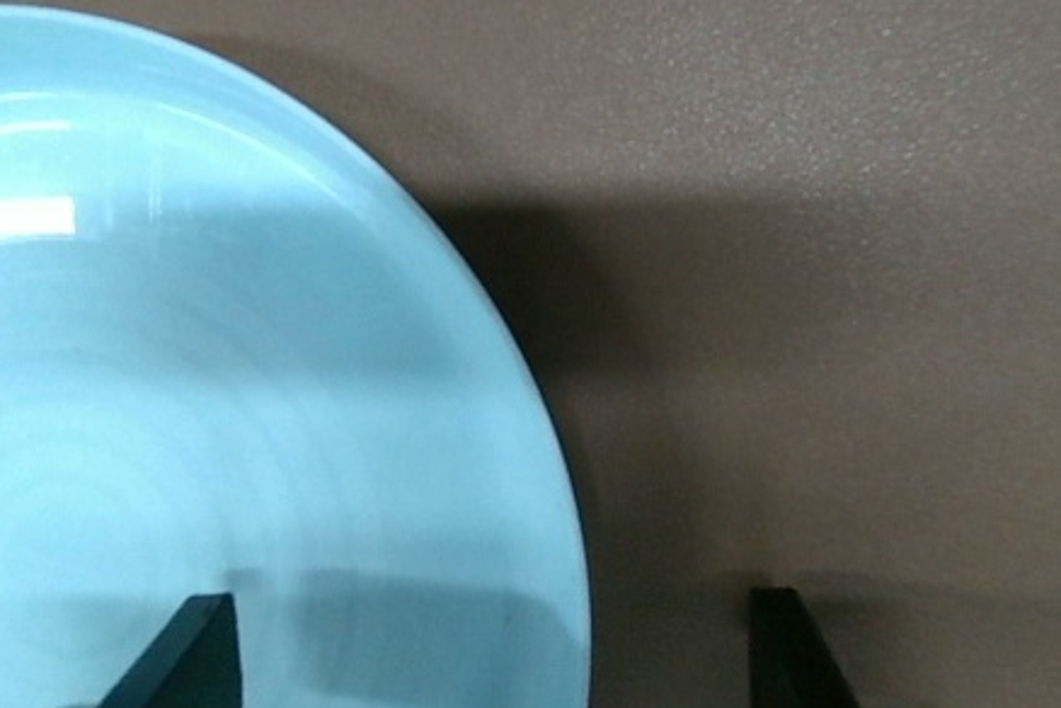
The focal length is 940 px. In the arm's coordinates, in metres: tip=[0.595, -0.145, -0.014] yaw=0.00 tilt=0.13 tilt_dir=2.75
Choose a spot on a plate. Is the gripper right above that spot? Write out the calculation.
Plate: at (139, 440)
Going straight down, the gripper lands at: (494, 614)
Offset right in the picture ≈ -0.058 m
Offset up in the picture ≈ 0.033 m
Picture right, in the arm's axes = (cos(yaw), sin(yaw)) = (cos(0.00), sin(0.00)) = (1.000, 0.000)
Picture up, in the arm's axes = (-sin(yaw), cos(yaw)) = (0.000, 1.000)
Move = offset right * picture right + offset up * picture up = -0.058 * (1.000, 0.000) + 0.033 * (0.000, 1.000) = (-0.058, 0.033) m
Target = tip + move = (0.595, -0.145) + (-0.058, 0.033) = (0.537, -0.112) m
Length of the move = sqrt((-0.058)^2 + 0.033^2) = 0.067 m
Lined up (within 0.02 m)? 0.067 >= 0.02, so no
